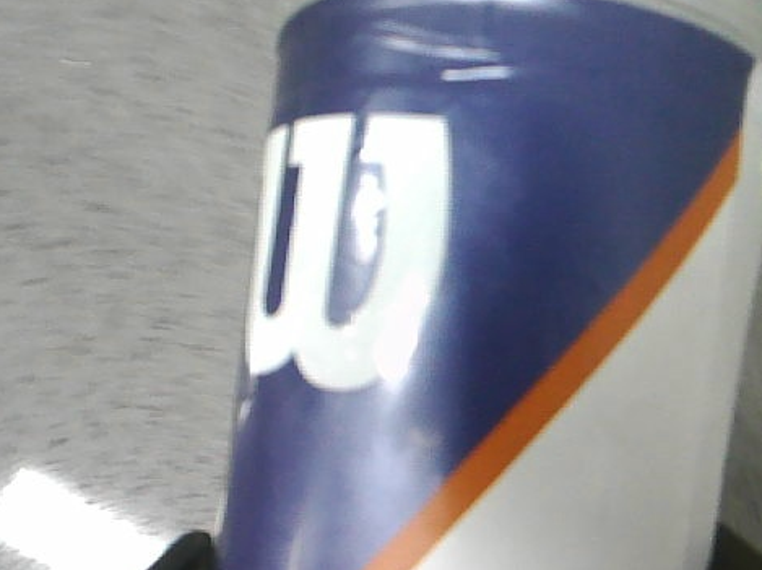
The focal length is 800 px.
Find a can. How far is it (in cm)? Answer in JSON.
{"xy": [512, 203], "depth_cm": 8.3}
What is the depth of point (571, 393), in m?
0.09
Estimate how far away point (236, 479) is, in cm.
9.7
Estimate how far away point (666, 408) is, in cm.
9.2
